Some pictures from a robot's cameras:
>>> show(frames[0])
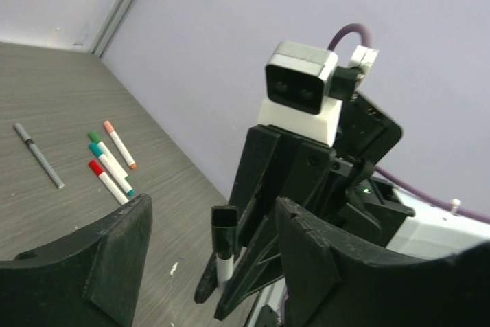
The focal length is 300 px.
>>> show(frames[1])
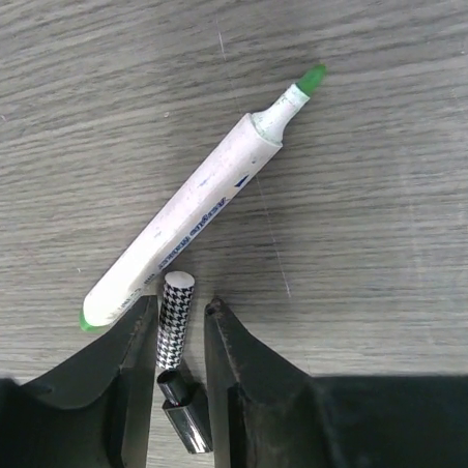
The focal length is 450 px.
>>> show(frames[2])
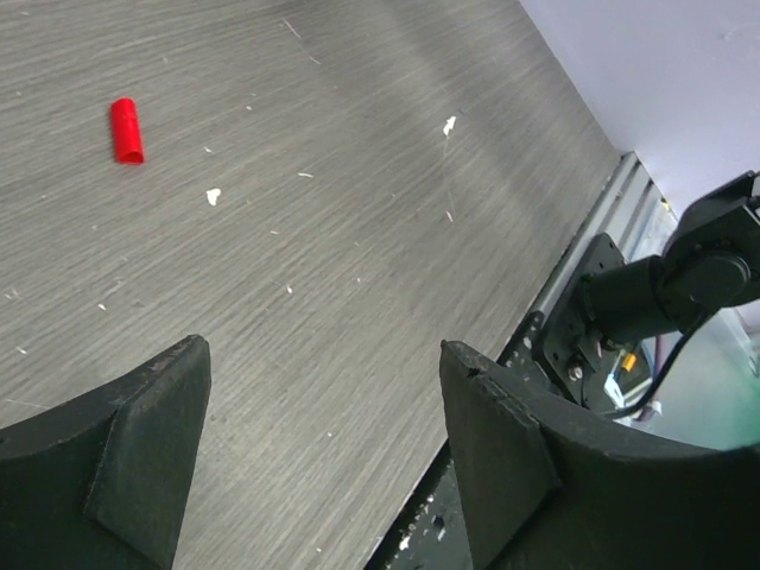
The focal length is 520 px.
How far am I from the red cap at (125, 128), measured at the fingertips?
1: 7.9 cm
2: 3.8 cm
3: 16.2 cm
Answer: 3
